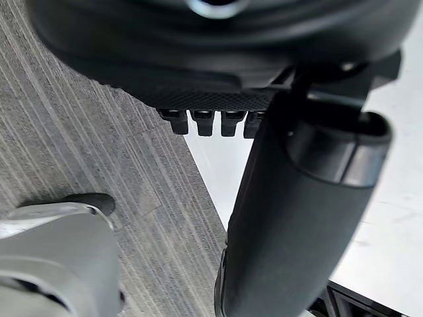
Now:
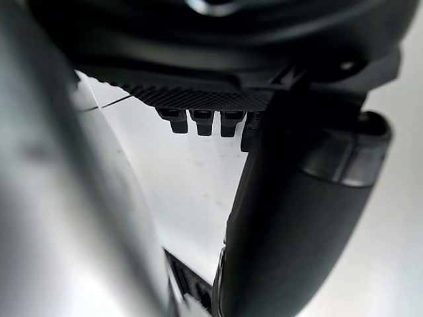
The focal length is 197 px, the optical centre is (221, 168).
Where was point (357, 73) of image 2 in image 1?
on the gripper
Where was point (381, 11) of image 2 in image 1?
on the gripper
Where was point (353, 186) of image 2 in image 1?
on the gripper
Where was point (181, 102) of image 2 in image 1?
on the gripper
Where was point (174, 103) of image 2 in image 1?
on the gripper
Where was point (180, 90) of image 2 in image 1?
on the gripper
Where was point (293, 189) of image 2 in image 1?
on the gripper
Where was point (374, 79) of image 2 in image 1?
on the gripper
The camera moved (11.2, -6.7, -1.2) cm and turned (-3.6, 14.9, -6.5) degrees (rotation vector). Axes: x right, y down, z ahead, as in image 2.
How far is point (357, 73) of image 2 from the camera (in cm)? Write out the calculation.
In image 1: it moves with the camera, so can't triangulate
Depth ≈ 4.5 cm
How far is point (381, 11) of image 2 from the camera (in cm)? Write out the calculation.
In image 1: it moves with the camera, so can't triangulate
Depth ≈ 3.7 cm
